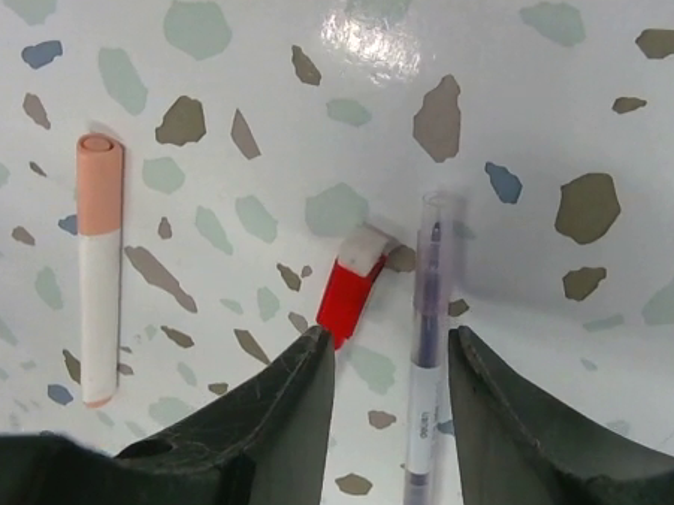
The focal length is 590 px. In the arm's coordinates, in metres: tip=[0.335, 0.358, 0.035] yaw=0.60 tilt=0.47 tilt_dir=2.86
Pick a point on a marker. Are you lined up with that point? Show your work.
Marker: at (99, 151)
Where the gripper would land: (412, 290)
Error right in the image ≈ -0.093 m
Error up in the image ≈ 0.034 m
Image right, in the arm's axes = (cos(yaw), sin(yaw)) = (cos(0.60), sin(0.60)) = (0.825, 0.565)
Image up, in the arm's axes = (-sin(yaw), cos(yaw)) = (-0.565, 0.825)
Move = error right * image right + error up * image up = -0.093 * (0.825, 0.565) + 0.034 * (-0.565, 0.825) = (-0.096, -0.024) m
Goal = tip + move = (0.335, 0.358) + (-0.096, -0.024) = (0.239, 0.334) m
Distance to move = sqrt((-0.096)^2 + (-0.024)^2) = 0.099 m
Lined up (within 0.02 m)? 0.099 >= 0.02, so no
